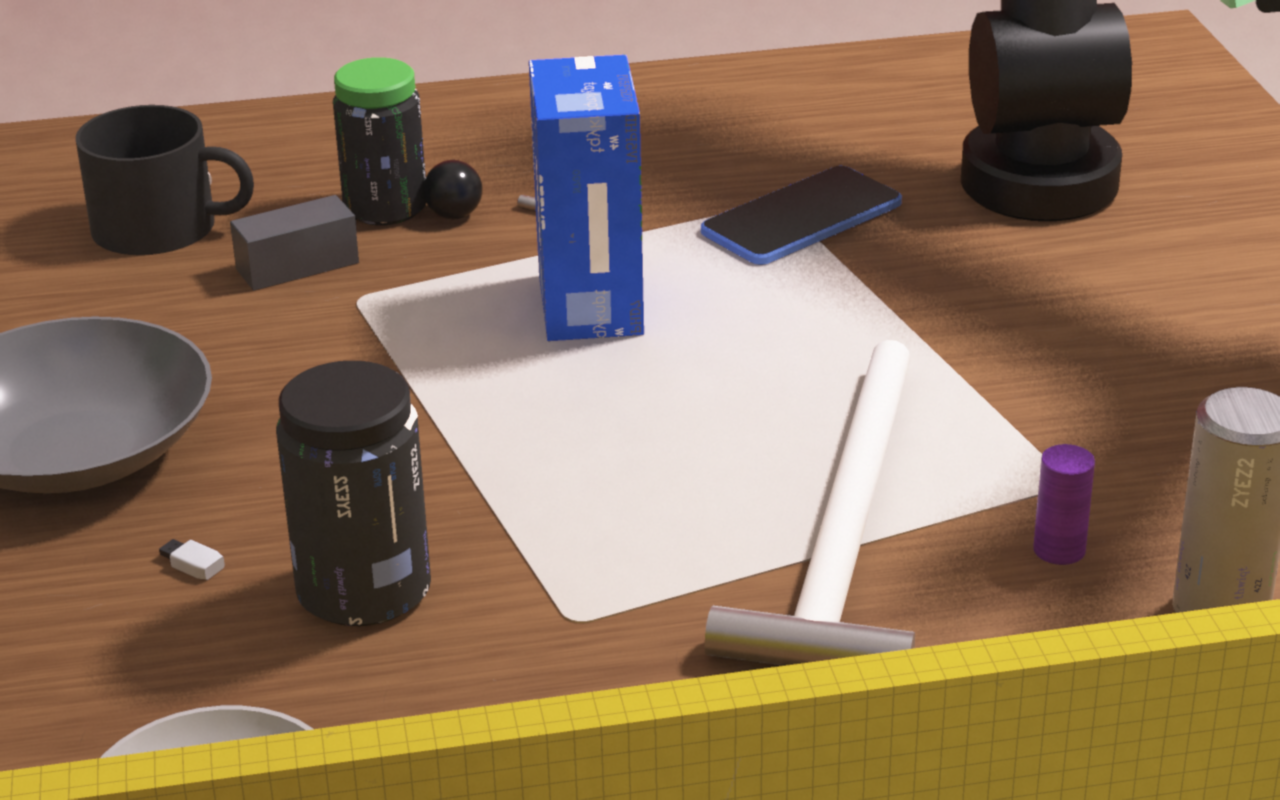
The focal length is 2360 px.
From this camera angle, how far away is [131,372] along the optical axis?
4.957ft

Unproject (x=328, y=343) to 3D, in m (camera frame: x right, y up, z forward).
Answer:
(-0.207, 0.038, 1.570)

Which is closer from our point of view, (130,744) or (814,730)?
(814,730)

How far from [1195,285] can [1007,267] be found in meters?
0.128

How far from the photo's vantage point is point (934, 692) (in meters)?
0.879

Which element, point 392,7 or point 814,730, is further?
point 392,7

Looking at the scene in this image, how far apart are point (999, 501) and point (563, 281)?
12.91 inches

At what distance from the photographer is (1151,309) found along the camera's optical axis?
1587 mm

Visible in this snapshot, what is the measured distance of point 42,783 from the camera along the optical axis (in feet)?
2.749

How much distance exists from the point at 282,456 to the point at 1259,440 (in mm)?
514

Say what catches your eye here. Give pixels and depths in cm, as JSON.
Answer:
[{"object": "mug", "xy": [152, 186], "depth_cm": 164.9}, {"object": "box", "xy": [587, 196], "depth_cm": 150.8}]

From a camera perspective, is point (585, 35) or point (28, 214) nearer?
point (28, 214)

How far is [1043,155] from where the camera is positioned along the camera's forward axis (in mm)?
1688

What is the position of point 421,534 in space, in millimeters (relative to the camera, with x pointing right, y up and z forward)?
(-121, -74, 1306)

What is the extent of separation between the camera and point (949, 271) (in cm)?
163.5

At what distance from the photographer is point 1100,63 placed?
1646mm

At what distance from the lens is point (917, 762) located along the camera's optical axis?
89.7 centimetres

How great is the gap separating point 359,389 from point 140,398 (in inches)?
11.14
